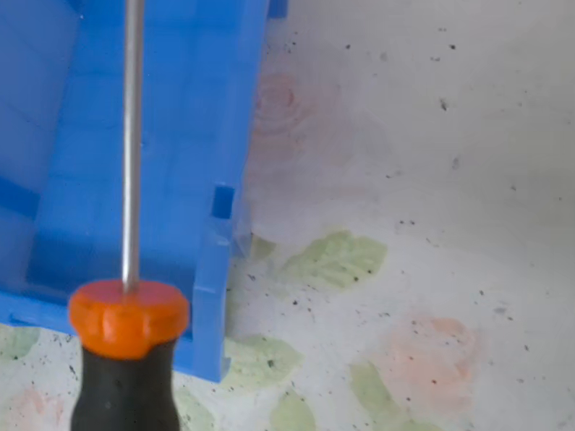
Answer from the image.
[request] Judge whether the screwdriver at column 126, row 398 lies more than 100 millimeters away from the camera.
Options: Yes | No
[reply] No
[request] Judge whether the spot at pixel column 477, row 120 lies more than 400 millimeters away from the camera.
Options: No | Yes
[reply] No
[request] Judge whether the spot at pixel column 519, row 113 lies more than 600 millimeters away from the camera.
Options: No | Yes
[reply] No
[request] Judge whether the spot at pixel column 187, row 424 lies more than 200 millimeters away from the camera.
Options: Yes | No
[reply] Yes
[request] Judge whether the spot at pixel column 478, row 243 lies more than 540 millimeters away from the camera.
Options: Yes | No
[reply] No
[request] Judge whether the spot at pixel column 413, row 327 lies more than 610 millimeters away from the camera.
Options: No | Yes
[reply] No
